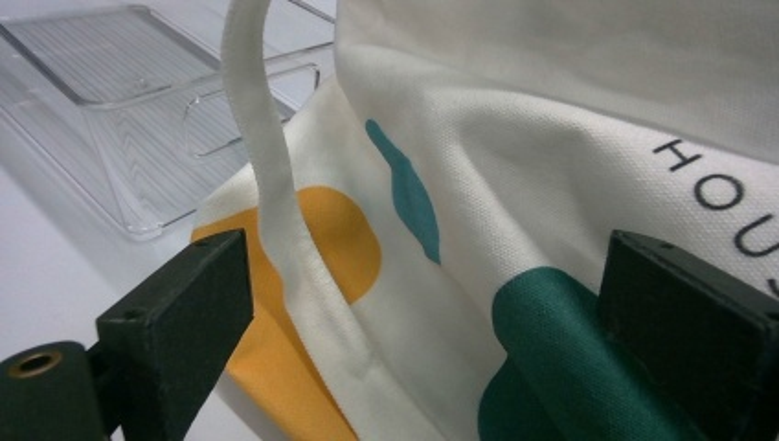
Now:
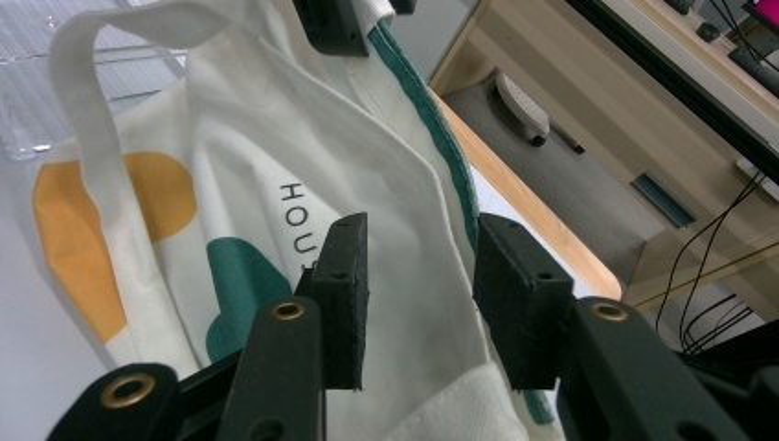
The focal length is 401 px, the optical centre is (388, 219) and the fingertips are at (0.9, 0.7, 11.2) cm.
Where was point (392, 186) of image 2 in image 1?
out of view
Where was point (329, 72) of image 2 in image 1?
out of view
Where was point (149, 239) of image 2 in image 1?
[347, 306]
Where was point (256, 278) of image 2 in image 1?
[608, 326]
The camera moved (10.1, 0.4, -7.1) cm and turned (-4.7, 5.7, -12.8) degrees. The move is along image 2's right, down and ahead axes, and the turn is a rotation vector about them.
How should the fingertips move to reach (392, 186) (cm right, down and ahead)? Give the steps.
Same point in image 1: out of view, so can't triangulate
Estimated depth ≈ 15.6 cm
Right of the camera = (x - centre x) · depth / focal length = (392 - 388) · 15.6 / 401 = 0.2 cm
Down from the camera = (y - centre y) · depth / focal length = (186 - 219) · 15.6 / 401 = -1.3 cm
Offset = (right, down, depth) - fingertips = (0.2, -1.3, 15.6) - (0.9, 0.7, 11.2) = (-0.7, -2.0, 4.4) cm
Would closing now pinch that exact spot? no
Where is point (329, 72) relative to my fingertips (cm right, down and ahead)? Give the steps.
Same point in image 1: out of view, so can't triangulate
Estimated depth ≈ 17.0 cm
Right of the camera = (x - centre x) · depth / focal length = (329 - 388) · 17.0 / 401 = -2.5 cm
Down from the camera = (y - centre y) · depth / focal length = (72 - 219) · 17.0 / 401 = -6.2 cm
Offset = (right, down, depth) - fingertips = (-2.5, -6.2, 17.0) - (0.9, 0.7, 11.2) = (-3.4, -6.9, 5.8) cm
Would closing now pinch that exact spot? no
